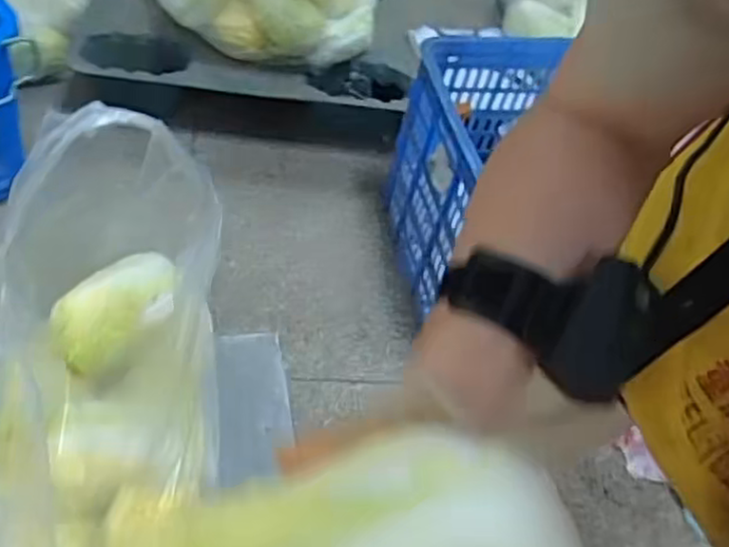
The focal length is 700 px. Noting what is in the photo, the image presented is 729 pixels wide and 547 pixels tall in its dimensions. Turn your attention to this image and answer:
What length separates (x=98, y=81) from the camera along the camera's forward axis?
130.2 cm

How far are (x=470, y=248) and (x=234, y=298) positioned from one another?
0.858 meters

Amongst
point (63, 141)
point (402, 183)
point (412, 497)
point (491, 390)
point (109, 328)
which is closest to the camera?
point (412, 497)

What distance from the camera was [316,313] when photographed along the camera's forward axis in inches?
47.97

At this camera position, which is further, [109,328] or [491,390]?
[109,328]

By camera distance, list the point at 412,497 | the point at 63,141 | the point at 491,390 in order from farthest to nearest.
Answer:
1. the point at 63,141
2. the point at 491,390
3. the point at 412,497

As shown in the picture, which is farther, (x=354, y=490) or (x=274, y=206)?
(x=274, y=206)

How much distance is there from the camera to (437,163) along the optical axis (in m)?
1.121

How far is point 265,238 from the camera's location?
1298 millimetres

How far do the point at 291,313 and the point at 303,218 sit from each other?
0.759 feet

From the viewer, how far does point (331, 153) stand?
1469 millimetres

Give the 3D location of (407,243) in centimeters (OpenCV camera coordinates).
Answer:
(7.1, -5.6, 129.2)

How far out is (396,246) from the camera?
134.8 centimetres

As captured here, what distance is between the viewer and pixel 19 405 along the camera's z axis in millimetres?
599

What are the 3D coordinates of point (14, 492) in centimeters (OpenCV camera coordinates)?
(-32.0, 20.1, 61.0)

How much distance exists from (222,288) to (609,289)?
90.6 centimetres

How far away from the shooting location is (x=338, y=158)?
57.88 inches

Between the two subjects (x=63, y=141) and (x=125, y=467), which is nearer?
(x=63, y=141)

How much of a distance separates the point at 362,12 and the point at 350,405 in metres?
0.825

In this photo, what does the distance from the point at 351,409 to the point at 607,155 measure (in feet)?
2.644

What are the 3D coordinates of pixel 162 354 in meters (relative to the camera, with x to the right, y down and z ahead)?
(-0.232, 0.092, 0.776)

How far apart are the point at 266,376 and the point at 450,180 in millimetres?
405

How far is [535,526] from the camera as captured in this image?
23.8cm
